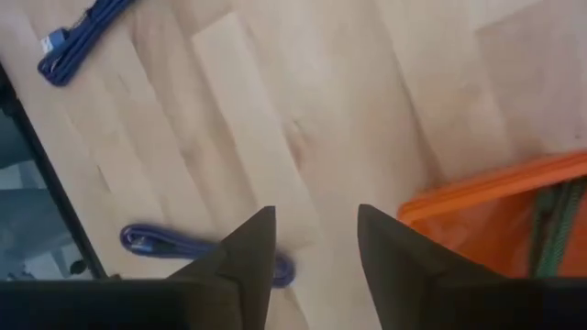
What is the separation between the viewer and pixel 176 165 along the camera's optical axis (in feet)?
0.85

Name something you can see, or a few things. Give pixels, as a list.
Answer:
- green cable (550, 228)

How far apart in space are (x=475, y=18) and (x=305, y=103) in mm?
118

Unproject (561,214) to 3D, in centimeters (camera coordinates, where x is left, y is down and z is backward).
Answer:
(-16.8, 2.9, -18.2)

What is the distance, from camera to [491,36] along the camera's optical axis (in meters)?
0.18

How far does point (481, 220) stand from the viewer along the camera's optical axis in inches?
7.89

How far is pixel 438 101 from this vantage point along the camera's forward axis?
0.642ft

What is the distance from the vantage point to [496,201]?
0.643 feet

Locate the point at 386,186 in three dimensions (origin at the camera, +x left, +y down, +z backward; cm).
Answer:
(-7.0, 1.4, -21.6)

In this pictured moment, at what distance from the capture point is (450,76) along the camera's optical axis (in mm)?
191

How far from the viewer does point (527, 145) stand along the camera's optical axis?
0.19 meters

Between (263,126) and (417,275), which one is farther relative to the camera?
(263,126)

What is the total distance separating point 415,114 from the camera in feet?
0.66

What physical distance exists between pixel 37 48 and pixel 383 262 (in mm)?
351

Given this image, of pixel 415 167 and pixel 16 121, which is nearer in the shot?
pixel 415 167

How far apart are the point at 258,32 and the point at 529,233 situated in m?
0.23

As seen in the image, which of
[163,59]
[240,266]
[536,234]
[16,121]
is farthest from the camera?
[16,121]

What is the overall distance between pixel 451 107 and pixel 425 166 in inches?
1.67
